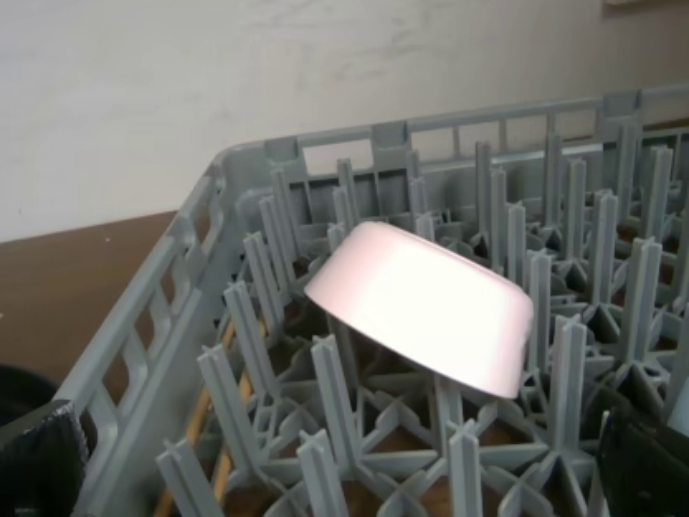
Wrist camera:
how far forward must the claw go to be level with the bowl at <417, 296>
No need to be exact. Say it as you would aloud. five inches
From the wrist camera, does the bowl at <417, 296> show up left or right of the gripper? right
